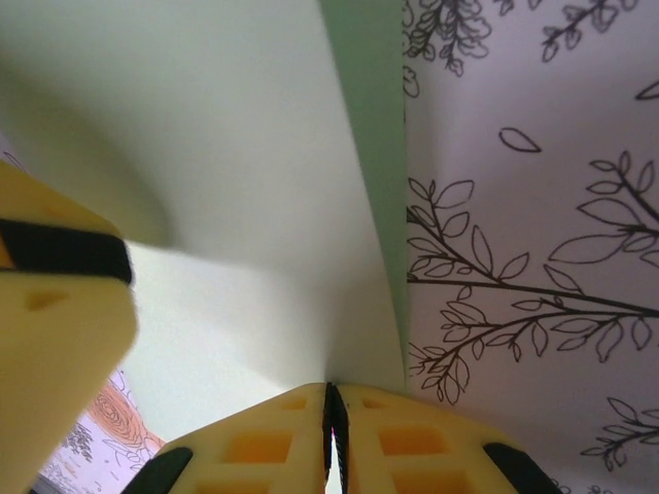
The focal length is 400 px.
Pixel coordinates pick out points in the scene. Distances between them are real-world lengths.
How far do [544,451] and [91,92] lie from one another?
0.12 m

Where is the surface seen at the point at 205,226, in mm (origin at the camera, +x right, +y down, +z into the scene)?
(-28, -4, 89)

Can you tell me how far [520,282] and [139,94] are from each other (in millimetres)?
80

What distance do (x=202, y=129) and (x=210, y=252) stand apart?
28mm

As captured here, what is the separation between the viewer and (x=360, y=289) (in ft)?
0.25

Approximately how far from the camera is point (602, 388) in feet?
0.20

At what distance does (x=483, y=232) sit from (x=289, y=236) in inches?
1.41

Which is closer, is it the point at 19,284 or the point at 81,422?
the point at 19,284

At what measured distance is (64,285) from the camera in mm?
65

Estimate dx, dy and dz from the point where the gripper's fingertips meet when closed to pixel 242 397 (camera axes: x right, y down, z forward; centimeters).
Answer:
(-2.6, 0.6, 1.7)

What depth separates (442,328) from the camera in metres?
0.07

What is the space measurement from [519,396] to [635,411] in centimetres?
1.7

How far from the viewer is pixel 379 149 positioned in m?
0.06

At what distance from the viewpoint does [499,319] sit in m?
0.07

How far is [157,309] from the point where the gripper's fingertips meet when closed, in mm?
56

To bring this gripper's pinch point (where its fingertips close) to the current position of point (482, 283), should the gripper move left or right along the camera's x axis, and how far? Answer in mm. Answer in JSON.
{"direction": "right", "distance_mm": 23}

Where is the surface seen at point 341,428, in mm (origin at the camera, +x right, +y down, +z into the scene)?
(2, 37, 81)

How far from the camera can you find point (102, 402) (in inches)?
6.31

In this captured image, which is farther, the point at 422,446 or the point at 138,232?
the point at 138,232

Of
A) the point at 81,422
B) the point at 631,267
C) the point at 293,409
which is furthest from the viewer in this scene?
the point at 81,422

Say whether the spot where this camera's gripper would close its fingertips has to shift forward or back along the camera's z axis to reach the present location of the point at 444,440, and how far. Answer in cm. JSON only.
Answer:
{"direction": "back", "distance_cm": 2.6}

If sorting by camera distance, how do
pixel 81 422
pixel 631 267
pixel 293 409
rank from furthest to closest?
pixel 81 422 > pixel 293 409 > pixel 631 267

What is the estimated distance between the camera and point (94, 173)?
3.92 inches

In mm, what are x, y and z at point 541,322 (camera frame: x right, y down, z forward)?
(33, 12, 63)

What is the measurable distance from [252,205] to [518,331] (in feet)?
0.17

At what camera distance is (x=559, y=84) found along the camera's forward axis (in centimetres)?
4.9
